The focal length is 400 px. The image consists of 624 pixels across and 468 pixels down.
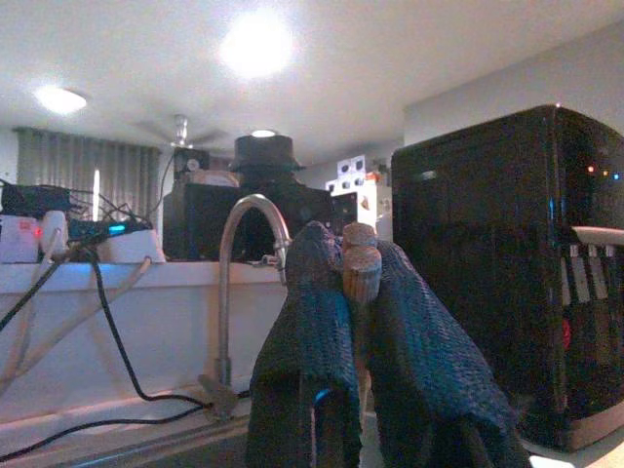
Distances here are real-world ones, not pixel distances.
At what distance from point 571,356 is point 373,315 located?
21.80 inches

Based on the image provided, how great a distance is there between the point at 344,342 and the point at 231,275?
564 millimetres

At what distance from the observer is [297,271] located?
0.079m

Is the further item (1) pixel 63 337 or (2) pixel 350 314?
(1) pixel 63 337

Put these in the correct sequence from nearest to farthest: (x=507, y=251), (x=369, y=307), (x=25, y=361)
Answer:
1. (x=369, y=307)
2. (x=25, y=361)
3. (x=507, y=251)

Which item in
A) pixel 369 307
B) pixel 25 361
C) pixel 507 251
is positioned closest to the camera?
pixel 369 307

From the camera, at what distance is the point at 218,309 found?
57.9 centimetres

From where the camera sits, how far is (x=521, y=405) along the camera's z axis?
51.9 centimetres

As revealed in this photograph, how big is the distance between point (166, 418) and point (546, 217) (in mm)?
586

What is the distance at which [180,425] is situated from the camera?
54.4 centimetres

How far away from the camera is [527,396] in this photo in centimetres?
51.3

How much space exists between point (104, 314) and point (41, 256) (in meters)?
0.110

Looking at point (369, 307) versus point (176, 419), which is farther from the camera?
point (176, 419)

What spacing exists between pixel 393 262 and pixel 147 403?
571 mm

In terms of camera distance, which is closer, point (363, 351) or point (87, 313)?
point (363, 351)

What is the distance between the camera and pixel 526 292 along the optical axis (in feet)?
1.714

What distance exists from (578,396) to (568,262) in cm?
17.1

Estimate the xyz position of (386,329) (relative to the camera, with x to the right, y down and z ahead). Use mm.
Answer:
(13, 17, 70)

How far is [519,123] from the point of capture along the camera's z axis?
538 millimetres

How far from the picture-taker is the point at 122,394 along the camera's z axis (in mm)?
530

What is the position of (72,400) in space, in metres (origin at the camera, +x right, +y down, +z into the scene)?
(-0.310, 0.210, 0.497)

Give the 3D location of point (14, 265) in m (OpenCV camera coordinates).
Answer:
(-0.351, 0.035, 0.453)

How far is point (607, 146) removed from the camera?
57.7cm
